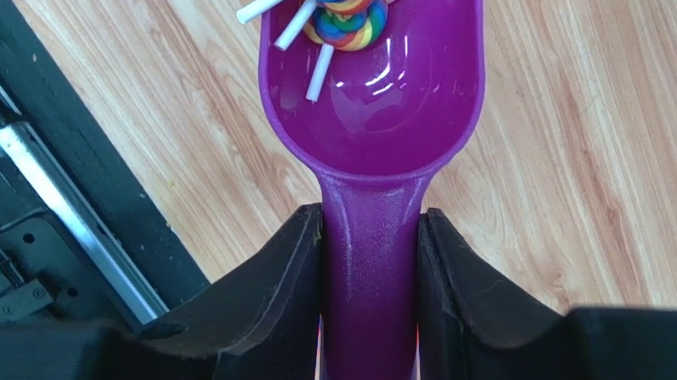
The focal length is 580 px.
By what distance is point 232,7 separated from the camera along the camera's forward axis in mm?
314

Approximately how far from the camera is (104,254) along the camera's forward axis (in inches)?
13.95

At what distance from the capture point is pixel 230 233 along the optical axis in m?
0.361

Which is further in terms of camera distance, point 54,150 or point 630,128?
point 630,128

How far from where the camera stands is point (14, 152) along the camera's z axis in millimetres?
322

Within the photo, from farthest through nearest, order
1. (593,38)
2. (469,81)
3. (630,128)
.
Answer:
(630,128) → (593,38) → (469,81)

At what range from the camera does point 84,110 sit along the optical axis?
0.334 metres

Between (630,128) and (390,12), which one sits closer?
(390,12)

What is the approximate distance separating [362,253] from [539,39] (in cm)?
27.3

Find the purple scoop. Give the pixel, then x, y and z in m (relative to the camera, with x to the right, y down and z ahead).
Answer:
[392, 106], at (0.013, -0.020, 0.134)

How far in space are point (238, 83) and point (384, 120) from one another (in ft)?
0.693

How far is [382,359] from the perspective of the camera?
12.8 cm

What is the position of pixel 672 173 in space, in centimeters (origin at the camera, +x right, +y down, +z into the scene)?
(23.7, -1.2, 39.5)

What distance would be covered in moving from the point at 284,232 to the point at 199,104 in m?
0.226

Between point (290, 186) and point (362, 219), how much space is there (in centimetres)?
23.5

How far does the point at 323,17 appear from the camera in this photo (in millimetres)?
128

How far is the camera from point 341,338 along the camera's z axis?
12.8 cm

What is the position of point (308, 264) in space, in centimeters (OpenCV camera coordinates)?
(-0.5, 1.4, 11.0)
